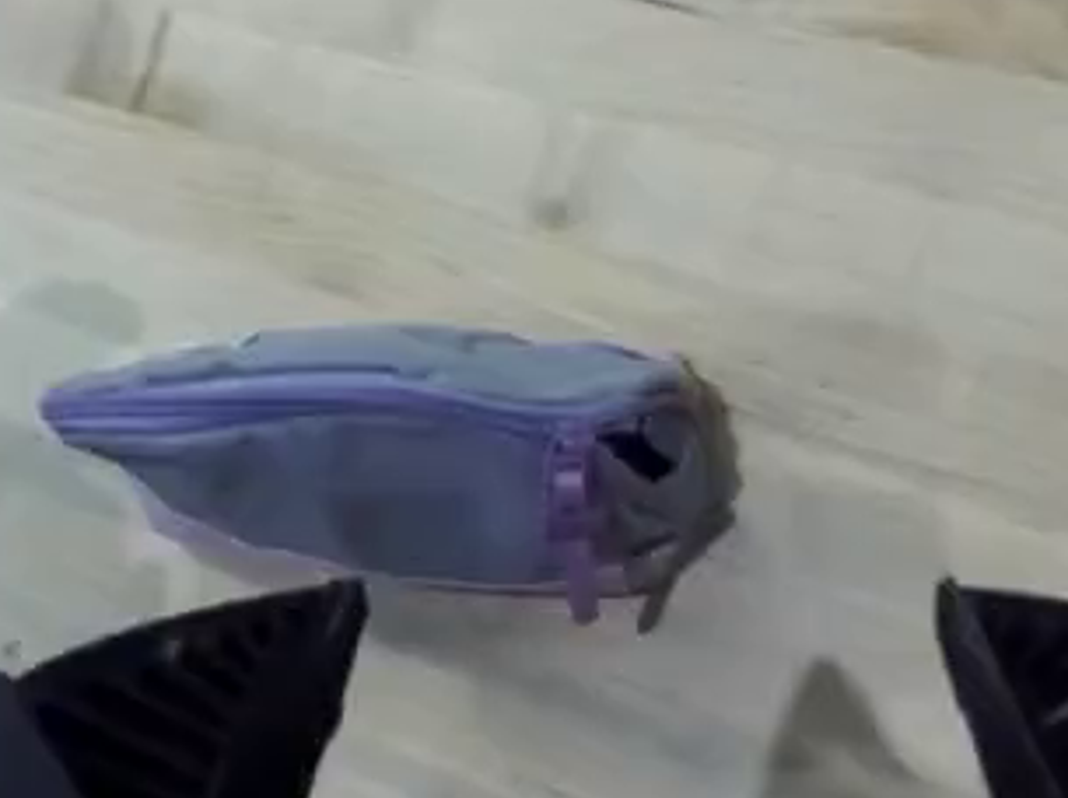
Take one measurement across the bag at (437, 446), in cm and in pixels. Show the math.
True size ≈ 20.3 cm
Endpoints: (108, 371), (725, 513)
Apparent size = √((725 − 108)² + (513 − 371)²) = 633 px
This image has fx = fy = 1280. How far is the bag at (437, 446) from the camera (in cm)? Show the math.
Depth = focal length × true size / apparent size = 1280 × 20.3 / 633 = 41.0 cm
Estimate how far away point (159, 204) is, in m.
0.52
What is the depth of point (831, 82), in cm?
43.5
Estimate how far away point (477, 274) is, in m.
0.47
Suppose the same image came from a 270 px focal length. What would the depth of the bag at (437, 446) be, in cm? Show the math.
Depth = focal length × true size / apparent size = 270 × 20.3 / 633 = 8.7 cm
